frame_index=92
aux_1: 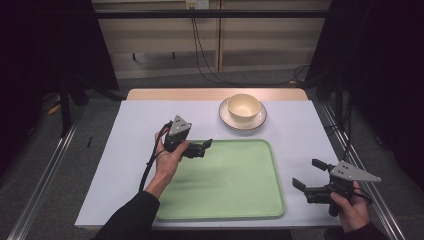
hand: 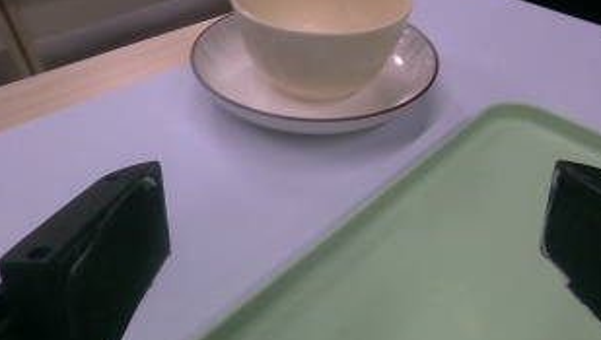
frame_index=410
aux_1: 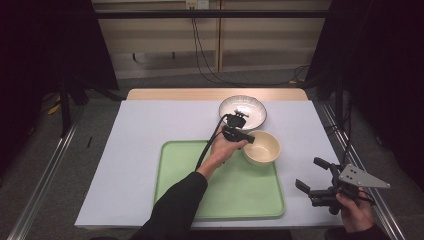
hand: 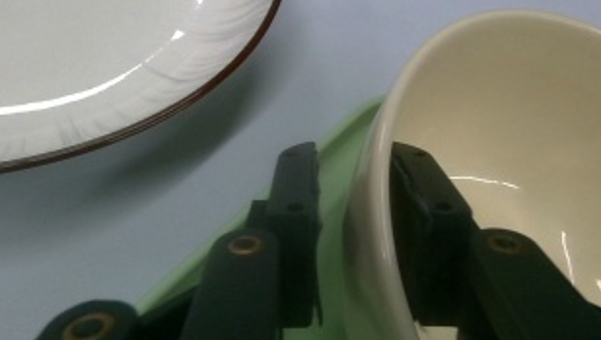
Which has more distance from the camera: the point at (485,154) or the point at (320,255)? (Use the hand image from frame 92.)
point at (485,154)
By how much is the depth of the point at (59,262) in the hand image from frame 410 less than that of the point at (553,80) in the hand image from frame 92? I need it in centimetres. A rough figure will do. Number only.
23
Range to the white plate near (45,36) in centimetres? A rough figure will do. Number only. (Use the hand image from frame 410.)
13
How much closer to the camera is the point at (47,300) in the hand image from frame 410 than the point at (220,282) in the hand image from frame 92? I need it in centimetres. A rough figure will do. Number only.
10
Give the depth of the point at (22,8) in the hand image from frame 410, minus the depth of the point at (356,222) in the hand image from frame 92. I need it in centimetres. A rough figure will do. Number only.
-9
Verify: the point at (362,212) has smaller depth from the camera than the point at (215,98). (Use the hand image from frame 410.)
Yes
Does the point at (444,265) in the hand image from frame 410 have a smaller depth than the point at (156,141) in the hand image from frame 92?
Yes
